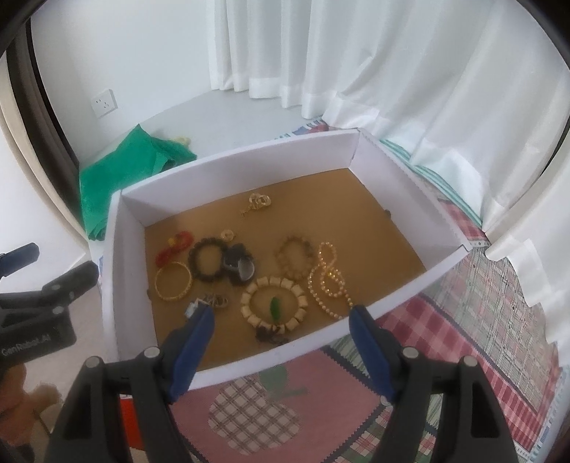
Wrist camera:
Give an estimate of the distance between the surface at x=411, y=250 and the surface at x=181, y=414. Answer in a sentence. The distance is about 43.7 cm.
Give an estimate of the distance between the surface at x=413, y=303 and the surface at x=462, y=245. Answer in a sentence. The distance is about 11.8 cm.
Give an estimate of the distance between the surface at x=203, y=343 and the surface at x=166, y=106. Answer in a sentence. The distance is about 94.8 cm.
